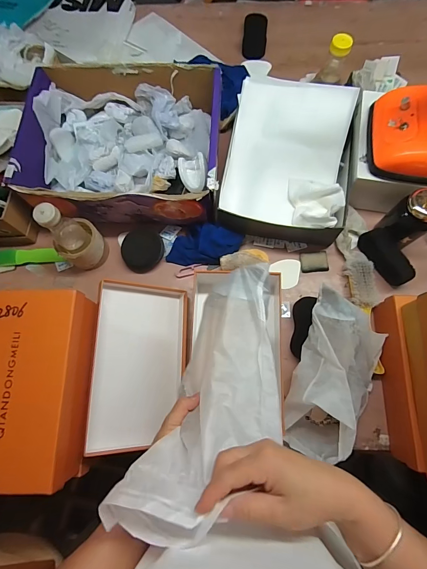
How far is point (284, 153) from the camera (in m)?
0.625
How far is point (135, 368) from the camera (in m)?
0.567
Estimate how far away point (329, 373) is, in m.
0.503
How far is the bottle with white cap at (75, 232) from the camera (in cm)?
61.7
